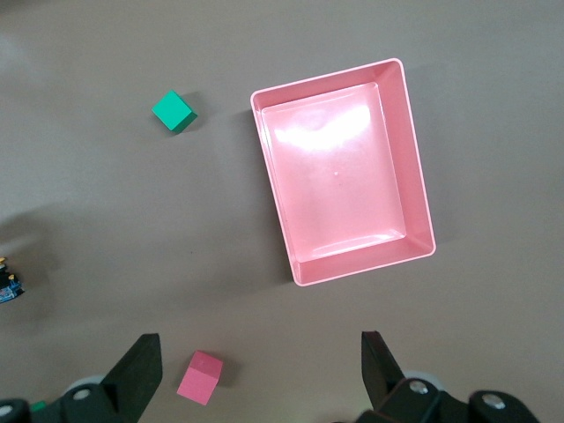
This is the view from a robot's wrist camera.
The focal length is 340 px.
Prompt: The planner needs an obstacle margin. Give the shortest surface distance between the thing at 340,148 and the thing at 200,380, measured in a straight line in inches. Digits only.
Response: 9.4

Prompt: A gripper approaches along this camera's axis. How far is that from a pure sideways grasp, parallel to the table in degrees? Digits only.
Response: 82

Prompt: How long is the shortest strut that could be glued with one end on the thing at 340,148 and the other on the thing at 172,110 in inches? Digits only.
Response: 4.0

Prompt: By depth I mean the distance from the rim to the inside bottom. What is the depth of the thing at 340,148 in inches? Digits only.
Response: 3.5

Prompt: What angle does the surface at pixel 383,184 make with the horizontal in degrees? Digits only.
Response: 1

